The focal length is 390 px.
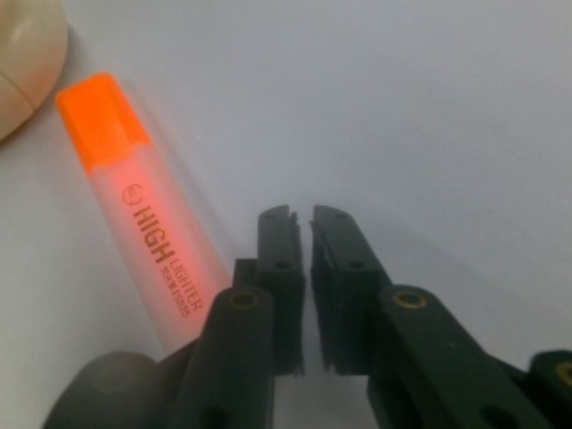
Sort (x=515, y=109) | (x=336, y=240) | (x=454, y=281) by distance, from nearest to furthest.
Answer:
(x=336, y=240)
(x=454, y=281)
(x=515, y=109)

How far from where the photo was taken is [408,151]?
13.7 cm

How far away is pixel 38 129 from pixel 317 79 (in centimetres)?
11.0

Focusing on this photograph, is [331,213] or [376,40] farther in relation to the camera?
[376,40]

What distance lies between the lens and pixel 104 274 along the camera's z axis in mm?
122

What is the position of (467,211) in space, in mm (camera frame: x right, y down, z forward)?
(58, -1, 127)

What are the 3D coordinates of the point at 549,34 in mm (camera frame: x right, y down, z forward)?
(102, -70, 155)

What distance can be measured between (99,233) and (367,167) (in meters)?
0.094

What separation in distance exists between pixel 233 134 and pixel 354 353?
0.092 meters

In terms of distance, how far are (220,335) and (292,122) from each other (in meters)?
0.099

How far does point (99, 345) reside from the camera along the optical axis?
113 millimetres

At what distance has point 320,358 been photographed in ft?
0.363

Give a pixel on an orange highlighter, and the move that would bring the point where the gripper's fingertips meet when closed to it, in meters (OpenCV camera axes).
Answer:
[140, 210], offset (-0.048, -0.008, 0.004)

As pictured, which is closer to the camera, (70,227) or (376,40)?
(70,227)

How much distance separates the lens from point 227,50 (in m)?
0.159

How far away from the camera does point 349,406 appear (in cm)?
10.5

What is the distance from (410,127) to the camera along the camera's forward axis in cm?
14.0

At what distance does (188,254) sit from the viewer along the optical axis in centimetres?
11.3
